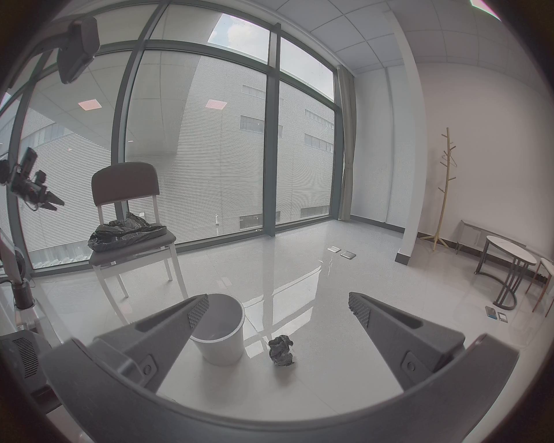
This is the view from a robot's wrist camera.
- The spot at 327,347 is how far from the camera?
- Its depth is about 1.7 ft.
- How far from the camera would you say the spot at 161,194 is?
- The camera is 3.8 ft from the spot at 161,194.
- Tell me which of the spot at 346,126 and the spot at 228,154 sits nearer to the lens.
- Going with the spot at 228,154.
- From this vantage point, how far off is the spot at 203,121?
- The camera is 3.9 ft from the spot at 203,121.
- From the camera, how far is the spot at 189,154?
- Estimated at 4.0 ft.
